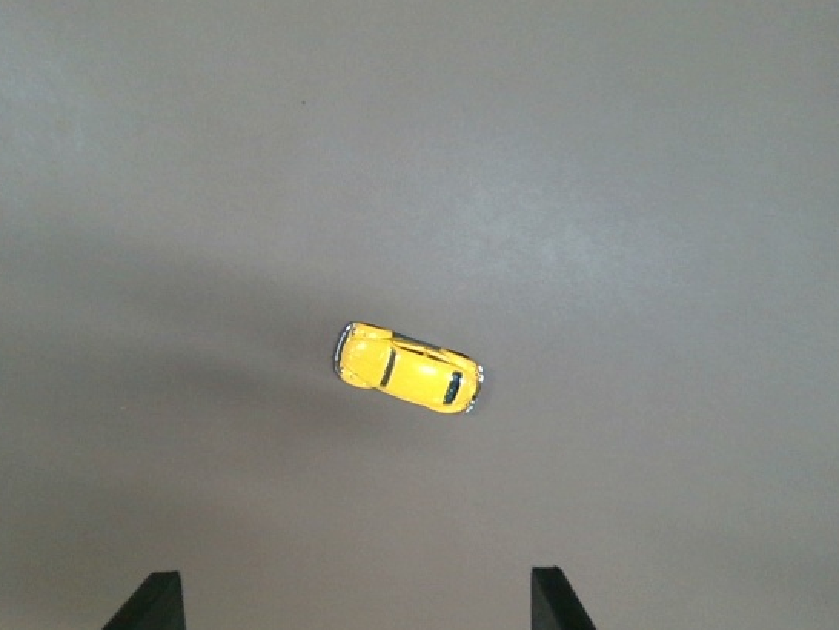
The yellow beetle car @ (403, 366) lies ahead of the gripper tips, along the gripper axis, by 26.8 cm.
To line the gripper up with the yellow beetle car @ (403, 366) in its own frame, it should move 1.7 cm right and 2.5 cm up.
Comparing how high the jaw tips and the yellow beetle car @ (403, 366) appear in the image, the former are lower.
